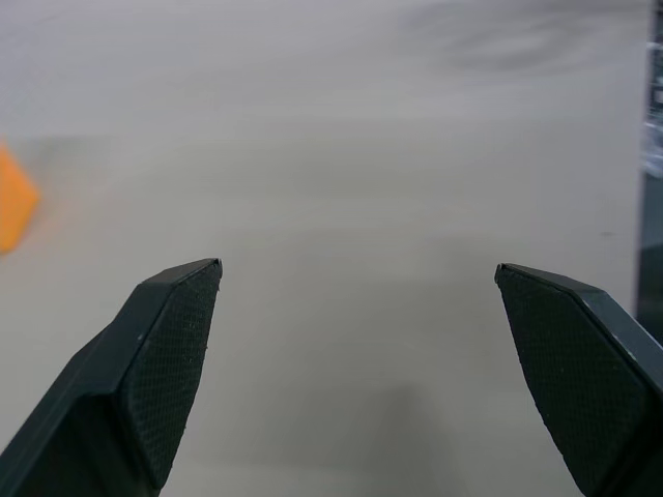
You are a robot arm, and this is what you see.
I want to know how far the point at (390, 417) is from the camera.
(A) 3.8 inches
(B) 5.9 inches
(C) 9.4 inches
(A) 3.8 inches
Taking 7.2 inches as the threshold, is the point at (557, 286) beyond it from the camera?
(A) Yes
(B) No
(B) No
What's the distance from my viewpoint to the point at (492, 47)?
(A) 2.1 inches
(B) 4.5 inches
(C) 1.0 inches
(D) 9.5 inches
(D) 9.5 inches
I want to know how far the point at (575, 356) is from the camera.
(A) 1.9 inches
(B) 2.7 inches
(B) 2.7 inches
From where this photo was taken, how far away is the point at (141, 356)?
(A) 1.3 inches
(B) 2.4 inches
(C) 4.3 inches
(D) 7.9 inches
(B) 2.4 inches
